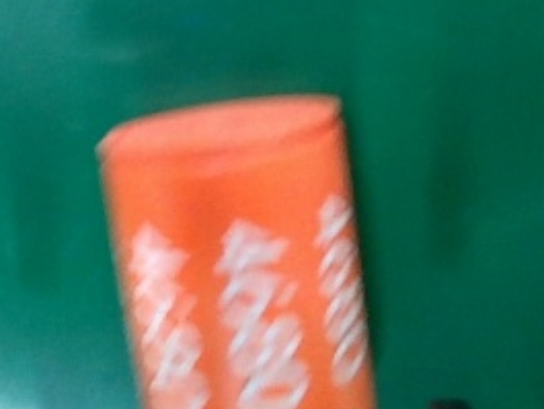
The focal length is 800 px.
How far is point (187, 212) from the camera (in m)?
0.145
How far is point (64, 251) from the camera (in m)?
0.177
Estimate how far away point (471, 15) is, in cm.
16.9
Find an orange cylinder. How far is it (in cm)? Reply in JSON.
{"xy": [249, 329], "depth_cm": 14.8}
